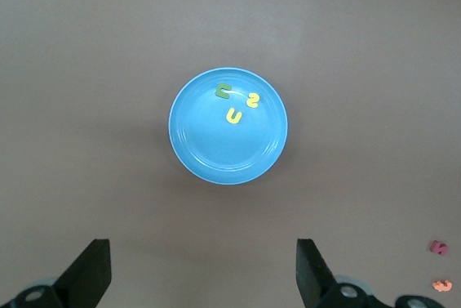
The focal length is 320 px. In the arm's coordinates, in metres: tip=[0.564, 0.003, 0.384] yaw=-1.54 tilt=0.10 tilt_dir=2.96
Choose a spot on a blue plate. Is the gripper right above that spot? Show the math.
Blue plate: pixel (205, 148)
Going straight down, the gripper lands at: (223, 120)
Offset right in the picture: about -0.032 m
Offset up in the picture: about -0.048 m
Picture right, in the arm's axes = (cos(yaw), sin(yaw)) = (cos(-1.54), sin(-1.54)) = (0.031, -1.000)
Picture up, in the arm's axes = (-sin(yaw), cos(yaw)) = (1.000, 0.031)
Move = offset right * picture right + offset up * picture up = -0.032 * (0.031, -1.000) + (-0.048) * (1.000, 0.031) = (-0.049, 0.031) m
New position = tip + move = (0.564, 0.003) + (-0.049, 0.031) = (0.515, 0.034) m
Length of the move = sqrt((-0.049)^2 + 0.031^2) = 0.058 m
Lined up (within 0.02 m)? 0.058 >= 0.02, so no
